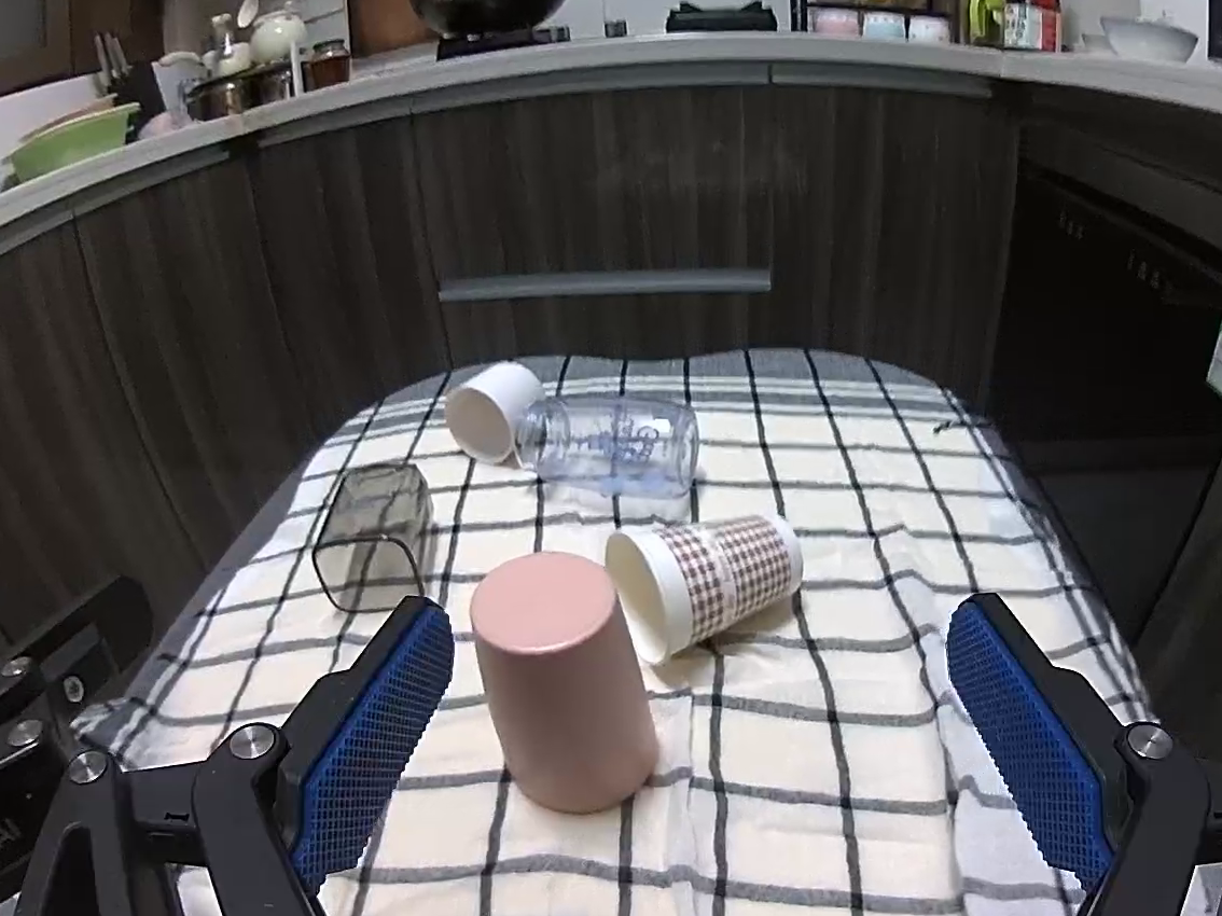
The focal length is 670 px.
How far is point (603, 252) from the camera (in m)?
1.088
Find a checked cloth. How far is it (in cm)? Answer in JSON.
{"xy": [797, 809], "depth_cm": 26.3}
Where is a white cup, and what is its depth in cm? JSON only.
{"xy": [490, 406], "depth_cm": 49.9}
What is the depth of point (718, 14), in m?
1.052
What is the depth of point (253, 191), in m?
1.030
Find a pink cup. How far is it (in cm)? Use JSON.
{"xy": [564, 693], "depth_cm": 22.8}
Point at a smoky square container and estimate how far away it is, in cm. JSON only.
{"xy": [371, 535], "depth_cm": 35.6}
